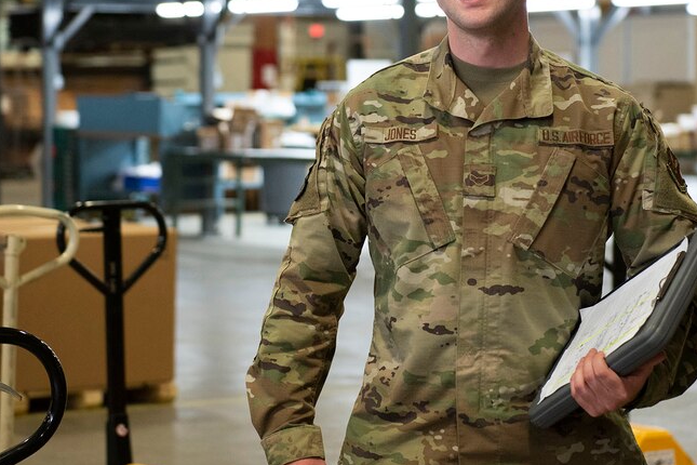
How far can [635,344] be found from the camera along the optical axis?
2.15 metres

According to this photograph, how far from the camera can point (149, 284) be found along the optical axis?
7.42m

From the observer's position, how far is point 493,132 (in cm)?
248

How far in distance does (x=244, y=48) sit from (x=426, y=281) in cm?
2723

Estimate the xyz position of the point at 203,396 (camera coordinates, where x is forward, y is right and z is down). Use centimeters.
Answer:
(784, -73, 83)

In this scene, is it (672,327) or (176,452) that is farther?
(176,452)

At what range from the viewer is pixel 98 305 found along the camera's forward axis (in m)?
7.27

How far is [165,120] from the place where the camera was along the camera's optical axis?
16.9 metres

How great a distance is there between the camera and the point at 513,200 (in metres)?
2.45

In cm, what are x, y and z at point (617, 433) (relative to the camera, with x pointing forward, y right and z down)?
(252, 44, 33)

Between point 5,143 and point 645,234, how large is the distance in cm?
2461

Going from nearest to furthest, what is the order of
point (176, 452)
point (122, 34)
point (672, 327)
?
point (672, 327)
point (176, 452)
point (122, 34)

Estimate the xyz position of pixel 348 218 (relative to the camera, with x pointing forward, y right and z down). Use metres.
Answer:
(2.55, 0.00, -0.02)

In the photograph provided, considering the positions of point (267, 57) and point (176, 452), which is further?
point (267, 57)

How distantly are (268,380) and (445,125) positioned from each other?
1.64ft

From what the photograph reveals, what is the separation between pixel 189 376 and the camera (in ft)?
27.7

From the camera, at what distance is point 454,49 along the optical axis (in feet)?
8.34

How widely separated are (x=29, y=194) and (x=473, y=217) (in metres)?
22.1

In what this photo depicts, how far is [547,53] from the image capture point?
262cm

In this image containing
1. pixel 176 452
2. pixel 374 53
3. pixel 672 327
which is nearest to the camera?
pixel 672 327

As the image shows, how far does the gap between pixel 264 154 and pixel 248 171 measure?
549 centimetres

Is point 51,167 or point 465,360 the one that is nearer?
point 465,360

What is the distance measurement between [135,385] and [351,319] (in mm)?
3308
